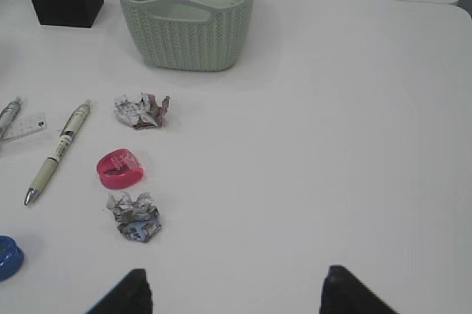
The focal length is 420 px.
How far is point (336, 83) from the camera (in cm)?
52.3
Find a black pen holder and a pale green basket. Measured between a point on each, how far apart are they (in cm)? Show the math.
Black pen holder: pixel (75, 13), depth ≈ 57.3 cm
Pale green basket: pixel (186, 34), depth ≈ 47.9 cm
Offset in the image plane ≈ 17.2 cm
Depth offset = 57.3 - 47.9 = 9.4 cm
Straight-line distance = √(offset in the image plane² + depth offset²) = √(17.2² + 9.4²) = 19.6 cm
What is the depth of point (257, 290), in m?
0.356
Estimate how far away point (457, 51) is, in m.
0.567
